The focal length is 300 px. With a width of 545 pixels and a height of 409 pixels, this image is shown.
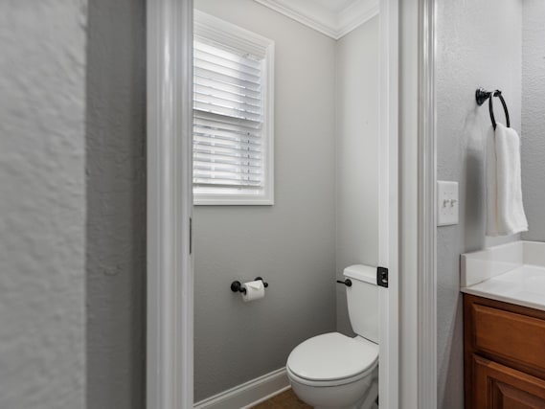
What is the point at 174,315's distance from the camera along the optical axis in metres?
0.40

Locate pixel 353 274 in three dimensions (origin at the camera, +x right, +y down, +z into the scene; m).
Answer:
(0.48, 0.41, 1.76)

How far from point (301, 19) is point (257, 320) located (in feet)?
6.19

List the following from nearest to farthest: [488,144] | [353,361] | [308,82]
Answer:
[488,144] < [353,361] < [308,82]

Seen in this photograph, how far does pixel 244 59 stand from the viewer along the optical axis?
66.6 inches

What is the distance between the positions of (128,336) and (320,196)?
1754 millimetres

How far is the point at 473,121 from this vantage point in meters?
1.10

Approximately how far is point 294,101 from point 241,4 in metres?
0.60

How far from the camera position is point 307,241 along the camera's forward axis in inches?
78.0

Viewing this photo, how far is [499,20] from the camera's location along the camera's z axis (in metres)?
1.26

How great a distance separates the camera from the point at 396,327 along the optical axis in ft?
2.86

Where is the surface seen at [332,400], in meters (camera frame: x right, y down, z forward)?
(0.26, 0.84, 1.27)

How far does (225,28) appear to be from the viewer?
159 centimetres

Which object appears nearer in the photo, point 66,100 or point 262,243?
point 66,100

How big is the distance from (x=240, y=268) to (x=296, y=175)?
27.1 inches

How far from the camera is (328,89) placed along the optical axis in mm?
2072

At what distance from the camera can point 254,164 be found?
5.77 ft

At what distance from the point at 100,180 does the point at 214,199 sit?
1226 millimetres

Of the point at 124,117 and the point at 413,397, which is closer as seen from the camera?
the point at 124,117

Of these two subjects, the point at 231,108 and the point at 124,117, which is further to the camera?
the point at 231,108

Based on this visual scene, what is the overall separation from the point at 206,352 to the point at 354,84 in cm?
186

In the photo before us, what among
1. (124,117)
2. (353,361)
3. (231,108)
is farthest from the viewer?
(231,108)

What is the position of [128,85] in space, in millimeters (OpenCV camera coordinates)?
(-189, -156, 386)
